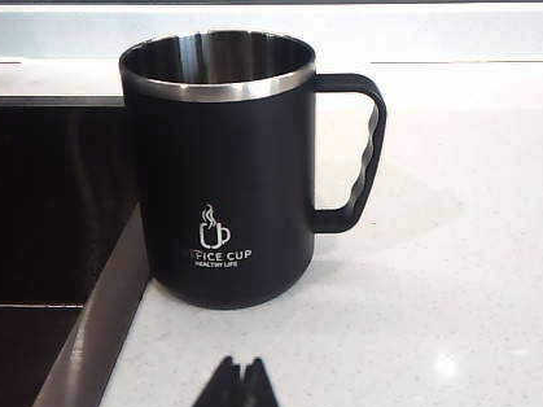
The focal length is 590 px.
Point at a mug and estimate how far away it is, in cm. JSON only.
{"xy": [219, 100], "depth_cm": 21.9}
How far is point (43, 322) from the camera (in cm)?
49.2
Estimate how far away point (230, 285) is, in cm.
25.6
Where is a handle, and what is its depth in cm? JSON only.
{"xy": [328, 220], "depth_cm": 28.3}
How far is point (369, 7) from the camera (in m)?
0.594
